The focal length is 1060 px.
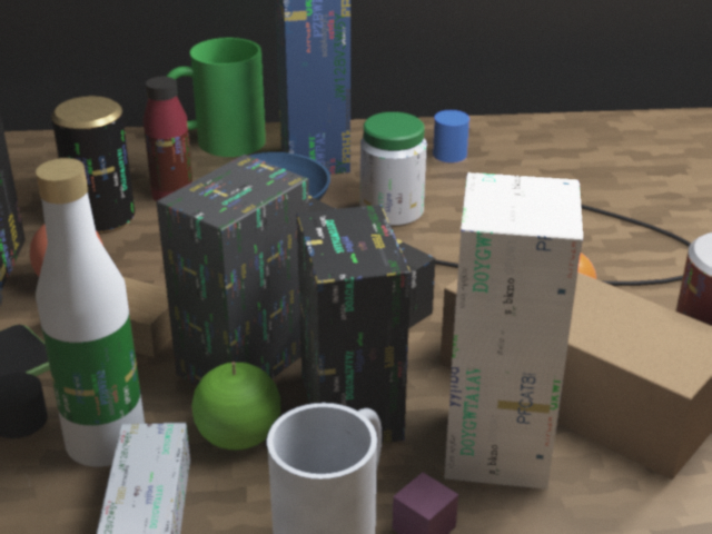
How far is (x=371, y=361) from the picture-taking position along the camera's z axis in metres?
0.756

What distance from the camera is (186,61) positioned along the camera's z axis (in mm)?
1369

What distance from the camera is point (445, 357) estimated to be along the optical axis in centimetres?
87.4

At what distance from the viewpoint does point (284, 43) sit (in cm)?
107.9

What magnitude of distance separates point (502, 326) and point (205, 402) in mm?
226

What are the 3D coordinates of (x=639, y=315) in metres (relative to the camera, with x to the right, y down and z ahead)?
(0.216, 0.037, 0.809)

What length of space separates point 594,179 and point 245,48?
1.361 ft

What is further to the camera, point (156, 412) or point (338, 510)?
point (156, 412)

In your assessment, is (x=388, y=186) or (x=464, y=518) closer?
(x=464, y=518)

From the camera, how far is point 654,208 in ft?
3.606

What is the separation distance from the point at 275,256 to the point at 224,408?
12.5cm

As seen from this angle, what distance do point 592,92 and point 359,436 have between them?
90.2 cm

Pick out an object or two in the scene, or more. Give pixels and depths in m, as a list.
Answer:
- cylinder [451, 136]: 1.164 m
- can [100, 155]: 1.006 m
- cap [21, 405]: 0.792 m
- box [354, 313]: 0.730 m

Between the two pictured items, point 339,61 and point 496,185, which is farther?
point 339,61

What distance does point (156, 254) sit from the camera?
102.4cm

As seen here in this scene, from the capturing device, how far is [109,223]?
1.047 metres

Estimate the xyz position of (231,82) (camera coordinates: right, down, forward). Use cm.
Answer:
(-13.4, -19.9, 114.6)

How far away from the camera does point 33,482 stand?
30.23 inches
